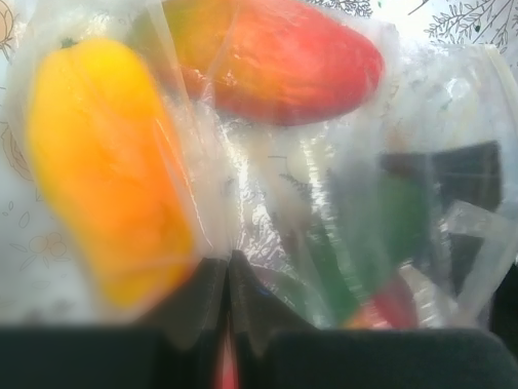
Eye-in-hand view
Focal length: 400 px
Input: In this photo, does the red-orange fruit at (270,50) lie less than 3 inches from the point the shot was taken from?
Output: nope
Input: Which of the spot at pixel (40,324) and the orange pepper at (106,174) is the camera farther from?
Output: spot at pixel (40,324)
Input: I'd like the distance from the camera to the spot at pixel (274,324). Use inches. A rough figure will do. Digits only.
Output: 3
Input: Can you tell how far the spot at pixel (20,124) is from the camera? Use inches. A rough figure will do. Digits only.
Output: 7
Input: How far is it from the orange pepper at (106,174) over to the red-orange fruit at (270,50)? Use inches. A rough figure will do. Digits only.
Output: 4
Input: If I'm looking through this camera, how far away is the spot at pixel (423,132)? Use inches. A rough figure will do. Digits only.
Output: 10
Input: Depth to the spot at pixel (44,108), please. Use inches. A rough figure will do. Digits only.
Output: 6
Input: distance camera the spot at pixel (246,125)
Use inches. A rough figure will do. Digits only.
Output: 8
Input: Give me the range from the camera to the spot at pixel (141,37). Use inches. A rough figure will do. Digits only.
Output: 7
